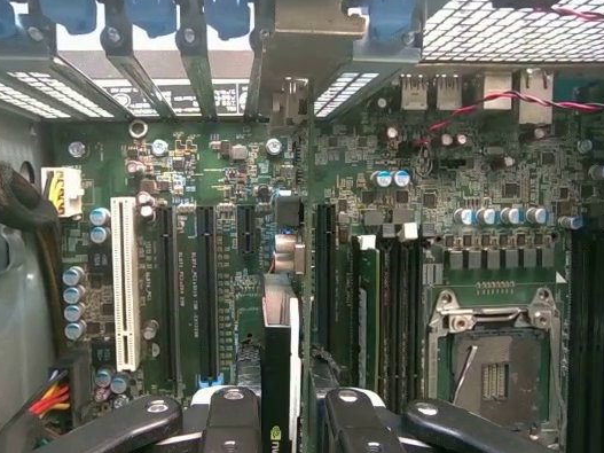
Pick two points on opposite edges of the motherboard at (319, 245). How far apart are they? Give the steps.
True span: about 27.5 cm
Endpoints: (62, 225), (571, 266)
Apparent span = sqrt((571 - 62)^2 + (266 - 225)^2) = 511 px
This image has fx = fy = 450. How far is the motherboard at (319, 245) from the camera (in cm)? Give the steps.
Distance from the camera = focal length * true span / apparent span = 450 * 27.5 / 511 = 24.2 cm
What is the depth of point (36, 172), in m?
0.221
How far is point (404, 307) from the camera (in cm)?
24.1
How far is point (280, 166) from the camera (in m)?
0.235
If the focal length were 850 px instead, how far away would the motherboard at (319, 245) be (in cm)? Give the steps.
Distance from the camera = focal length * true span / apparent span = 850 * 27.5 / 511 = 45.7 cm
